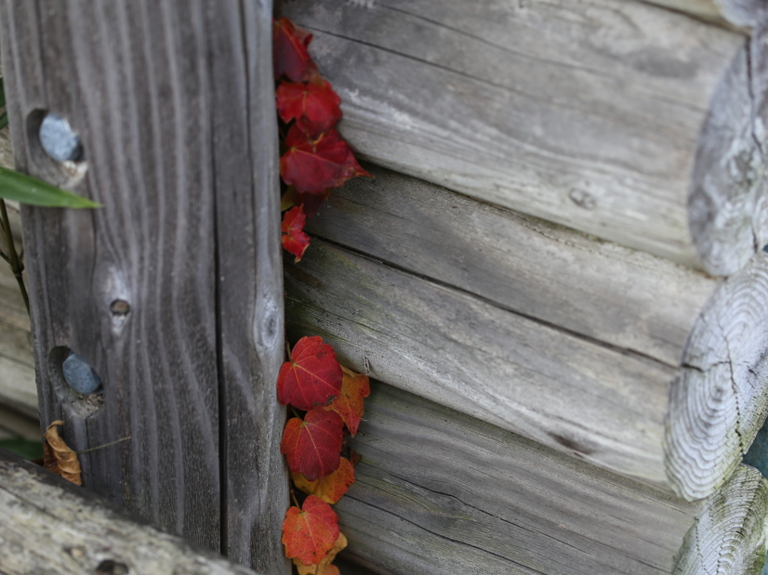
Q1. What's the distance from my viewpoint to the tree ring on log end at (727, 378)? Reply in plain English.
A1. Maybe 58 cm.

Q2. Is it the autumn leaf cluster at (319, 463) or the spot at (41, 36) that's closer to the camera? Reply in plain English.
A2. Going with the spot at (41, 36).

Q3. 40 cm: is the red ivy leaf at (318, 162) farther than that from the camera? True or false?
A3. True.

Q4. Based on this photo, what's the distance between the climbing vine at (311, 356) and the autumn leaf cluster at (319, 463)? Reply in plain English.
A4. Around 6 cm.

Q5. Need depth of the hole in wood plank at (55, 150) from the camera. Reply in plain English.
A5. It's about 55 cm away.

